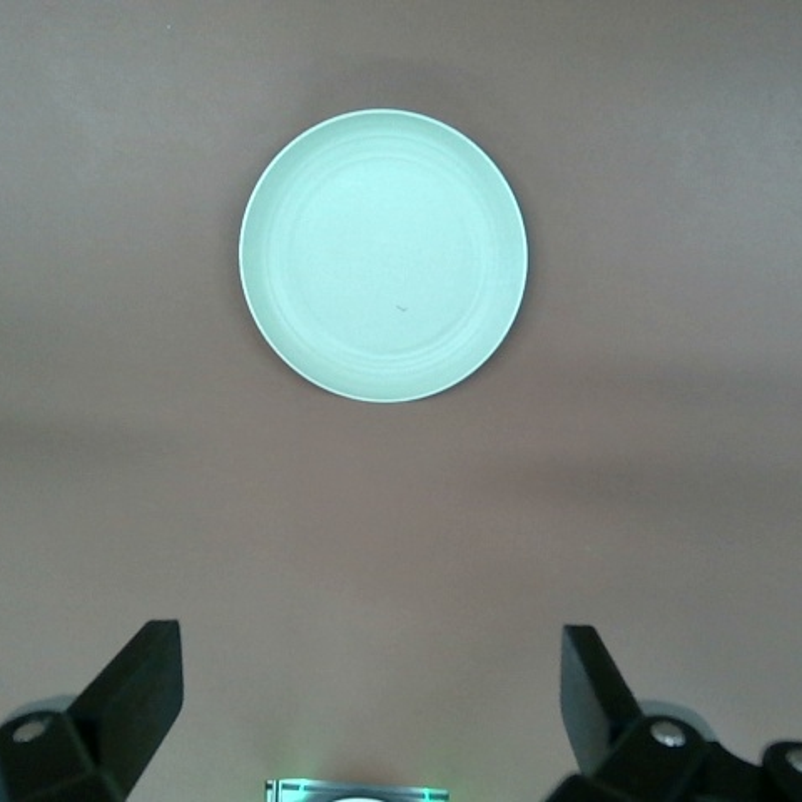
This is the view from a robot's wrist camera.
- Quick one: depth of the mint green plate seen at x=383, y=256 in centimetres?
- 52.1 cm
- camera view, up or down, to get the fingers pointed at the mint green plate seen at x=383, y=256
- up
